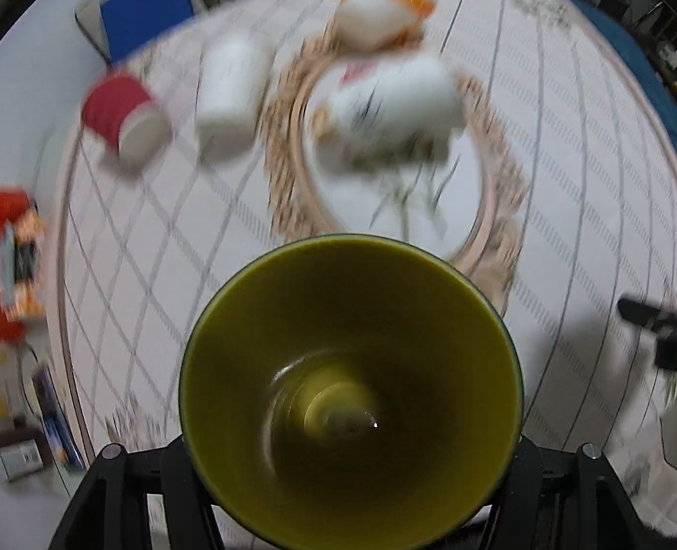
estimated depth of the point at [469, 69] = 0.227 meters
camera-to-point at [111, 288] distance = 0.236 meters
estimated depth of the point at [408, 195] = 0.215 meters
relative depth the point at [410, 123] wrt the point at [351, 322] = 0.089 meters
the point at [480, 346] depth from viewpoint = 0.070 meters
the point at [571, 447] camera distance = 0.169 meters
3D distance between the point at [469, 69] and the point at [111, 288] = 0.415 meters
